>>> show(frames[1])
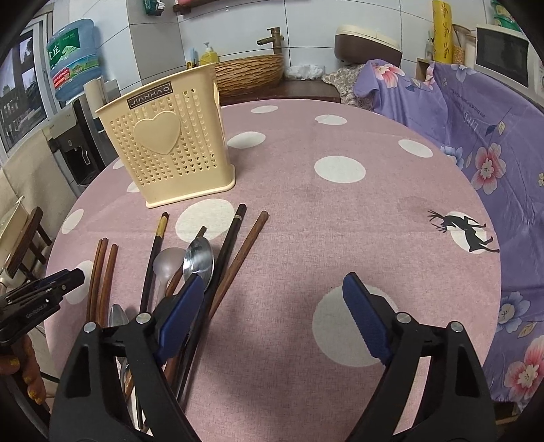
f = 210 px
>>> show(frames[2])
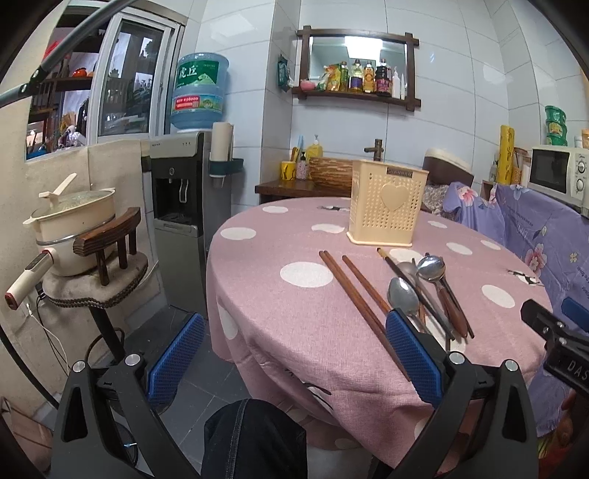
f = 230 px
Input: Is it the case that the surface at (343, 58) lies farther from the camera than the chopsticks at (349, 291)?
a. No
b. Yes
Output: b
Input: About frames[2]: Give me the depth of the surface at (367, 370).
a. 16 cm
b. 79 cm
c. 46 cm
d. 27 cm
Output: a
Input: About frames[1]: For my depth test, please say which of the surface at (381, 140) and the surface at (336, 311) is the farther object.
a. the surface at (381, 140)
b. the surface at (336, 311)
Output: a
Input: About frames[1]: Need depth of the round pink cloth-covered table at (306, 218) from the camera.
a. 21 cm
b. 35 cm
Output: a
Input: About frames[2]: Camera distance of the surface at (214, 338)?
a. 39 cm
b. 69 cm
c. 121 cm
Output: a
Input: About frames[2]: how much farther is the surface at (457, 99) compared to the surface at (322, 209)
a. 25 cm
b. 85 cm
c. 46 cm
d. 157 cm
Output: a
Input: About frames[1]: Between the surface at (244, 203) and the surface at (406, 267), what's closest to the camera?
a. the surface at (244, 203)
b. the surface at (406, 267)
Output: b
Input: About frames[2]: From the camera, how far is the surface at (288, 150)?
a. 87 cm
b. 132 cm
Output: b
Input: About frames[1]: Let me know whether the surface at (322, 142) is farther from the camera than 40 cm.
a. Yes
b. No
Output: b
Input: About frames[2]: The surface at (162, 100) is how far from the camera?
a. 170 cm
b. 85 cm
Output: b
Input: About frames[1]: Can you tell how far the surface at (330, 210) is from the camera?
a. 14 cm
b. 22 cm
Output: b
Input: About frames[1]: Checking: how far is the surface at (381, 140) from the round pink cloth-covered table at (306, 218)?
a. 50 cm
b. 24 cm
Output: b
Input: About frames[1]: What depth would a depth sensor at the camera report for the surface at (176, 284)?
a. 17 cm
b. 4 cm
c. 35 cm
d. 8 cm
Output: a
